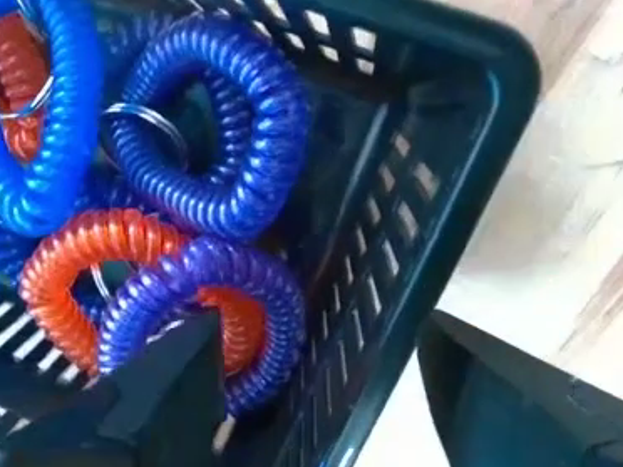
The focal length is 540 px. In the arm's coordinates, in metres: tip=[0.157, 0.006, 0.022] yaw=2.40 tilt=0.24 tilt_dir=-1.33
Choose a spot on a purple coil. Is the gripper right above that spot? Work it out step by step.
Purple coil: at (228, 210)
Going straight down, the gripper lands at: (318, 340)
Offset right in the picture ≈ -0.015 m
Offset up in the picture ≈ 0.028 m
Picture right, in the arm's axes = (cos(yaw), sin(yaw)) = (cos(2.40), sin(2.40)) = (-0.737, 0.675)
Picture up, in the arm's axes = (-sin(yaw), cos(yaw)) = (-0.675, -0.737)
Move = offset right · picture right + offset up · picture up = -0.015 · (-0.737, 0.675) + 0.028 · (-0.675, -0.737) = (-0.008, -0.031) m
Goal = tip + move = (0.157, 0.006) + (-0.008, -0.031) = (0.149, -0.025) m
Distance to move = √((-0.008)² + (-0.031)²) = 0.032 m
Lined up (within 0.02 m)? 0.032 ≥ 0.02, so no
